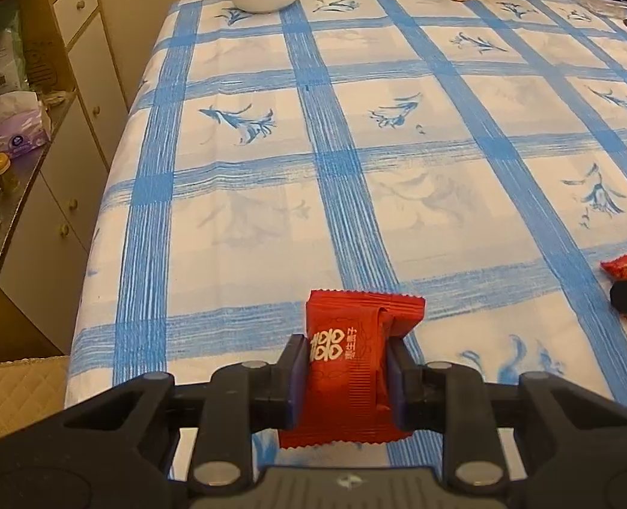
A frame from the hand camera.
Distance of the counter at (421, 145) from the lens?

Roughly 29.5 cm.

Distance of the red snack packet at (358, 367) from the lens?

Roughly 13.6 cm.

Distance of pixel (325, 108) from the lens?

Roughly 32.5 cm.

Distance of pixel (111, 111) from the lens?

Roughly 117.5 cm.

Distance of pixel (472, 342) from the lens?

Roughly 20.4 cm.

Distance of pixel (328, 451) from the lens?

Roughly 16.9 cm.

